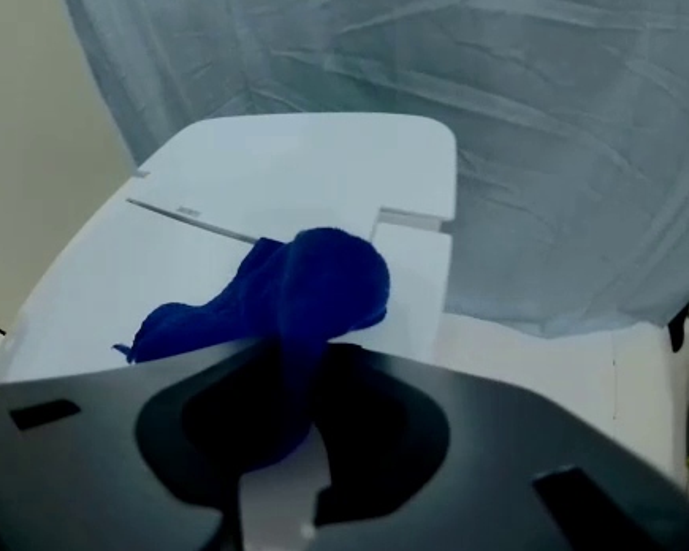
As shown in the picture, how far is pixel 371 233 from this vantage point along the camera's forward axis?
0.157 meters

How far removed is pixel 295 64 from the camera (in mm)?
272

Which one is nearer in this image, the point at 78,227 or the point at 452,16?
the point at 452,16

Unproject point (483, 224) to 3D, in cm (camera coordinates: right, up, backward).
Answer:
(24.8, 8.0, -39.9)

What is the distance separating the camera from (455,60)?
0.222 meters

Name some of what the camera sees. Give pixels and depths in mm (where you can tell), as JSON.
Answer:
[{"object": "cloth", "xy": [298, 287]}, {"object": "lid", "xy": [186, 246], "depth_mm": 170}]

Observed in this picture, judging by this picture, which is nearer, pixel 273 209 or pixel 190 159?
pixel 273 209

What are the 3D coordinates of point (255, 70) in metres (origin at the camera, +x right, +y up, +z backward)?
(-0.143, 0.347, -0.292)

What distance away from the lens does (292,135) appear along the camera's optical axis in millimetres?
220

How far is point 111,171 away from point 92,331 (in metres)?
0.859

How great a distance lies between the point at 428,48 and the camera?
0.217 meters

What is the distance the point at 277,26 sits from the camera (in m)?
0.223

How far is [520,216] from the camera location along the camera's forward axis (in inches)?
14.30

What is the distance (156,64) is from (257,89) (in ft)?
1.085

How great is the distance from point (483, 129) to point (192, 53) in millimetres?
549

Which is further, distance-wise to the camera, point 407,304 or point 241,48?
point 241,48

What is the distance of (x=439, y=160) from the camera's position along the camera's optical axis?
17.8 cm

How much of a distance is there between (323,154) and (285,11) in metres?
0.266
